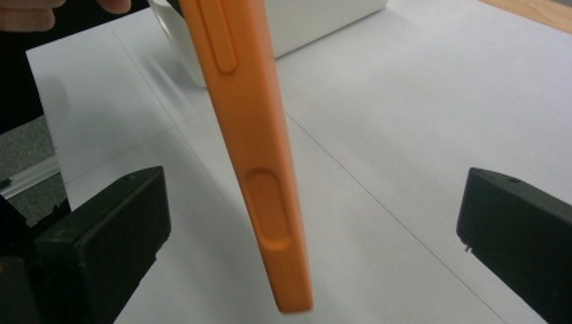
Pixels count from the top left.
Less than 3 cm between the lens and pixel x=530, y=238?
No.
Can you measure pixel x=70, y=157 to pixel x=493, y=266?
32.3 cm.
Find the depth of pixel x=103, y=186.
25.0 cm.
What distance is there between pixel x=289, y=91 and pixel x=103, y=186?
19.2 cm.
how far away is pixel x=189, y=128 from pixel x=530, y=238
26.3 cm.
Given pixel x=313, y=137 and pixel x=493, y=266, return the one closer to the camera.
Pixel x=493, y=266.
